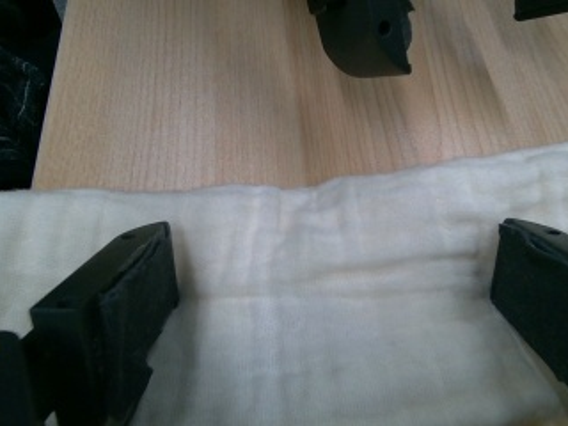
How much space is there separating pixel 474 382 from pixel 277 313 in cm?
5.0

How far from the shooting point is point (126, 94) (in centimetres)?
13.2

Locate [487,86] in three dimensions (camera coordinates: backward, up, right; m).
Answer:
(-0.128, 0.043, 0.070)

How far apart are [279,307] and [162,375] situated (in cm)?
3.1

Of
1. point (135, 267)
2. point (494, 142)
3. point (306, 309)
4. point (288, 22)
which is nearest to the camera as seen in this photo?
point (135, 267)

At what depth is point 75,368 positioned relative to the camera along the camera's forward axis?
5.8 centimetres

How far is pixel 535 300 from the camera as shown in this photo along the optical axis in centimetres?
7.1

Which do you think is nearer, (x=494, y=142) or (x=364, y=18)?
(x=364, y=18)

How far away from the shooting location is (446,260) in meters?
0.10

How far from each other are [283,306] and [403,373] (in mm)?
33

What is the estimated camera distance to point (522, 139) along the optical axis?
0.12 m

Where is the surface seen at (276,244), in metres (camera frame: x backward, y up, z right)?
(-0.106, -0.009, -0.002)

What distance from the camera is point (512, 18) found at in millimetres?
141

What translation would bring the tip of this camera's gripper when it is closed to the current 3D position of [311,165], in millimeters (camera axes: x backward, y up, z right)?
(-6, 21, -5)

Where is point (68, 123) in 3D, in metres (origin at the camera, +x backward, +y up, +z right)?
(-0.128, 0.029, -0.070)

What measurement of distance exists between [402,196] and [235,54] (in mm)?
78

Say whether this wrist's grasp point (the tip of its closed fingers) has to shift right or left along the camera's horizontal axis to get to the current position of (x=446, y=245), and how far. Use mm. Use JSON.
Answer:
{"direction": "right", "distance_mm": 30}

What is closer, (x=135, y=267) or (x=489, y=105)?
(x=135, y=267)

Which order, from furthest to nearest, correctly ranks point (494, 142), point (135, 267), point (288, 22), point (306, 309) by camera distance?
point (288, 22), point (494, 142), point (306, 309), point (135, 267)

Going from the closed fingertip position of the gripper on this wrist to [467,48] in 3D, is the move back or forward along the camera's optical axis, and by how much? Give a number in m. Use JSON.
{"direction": "forward", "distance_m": 0.024}

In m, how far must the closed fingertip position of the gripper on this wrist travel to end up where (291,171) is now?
0.02

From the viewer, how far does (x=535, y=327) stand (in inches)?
2.82

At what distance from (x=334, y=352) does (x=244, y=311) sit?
2.5cm

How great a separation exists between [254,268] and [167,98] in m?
0.07

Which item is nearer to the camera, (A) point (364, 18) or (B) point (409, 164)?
(A) point (364, 18)

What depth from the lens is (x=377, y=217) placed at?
0.11 metres

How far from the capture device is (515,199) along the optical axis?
0.10m
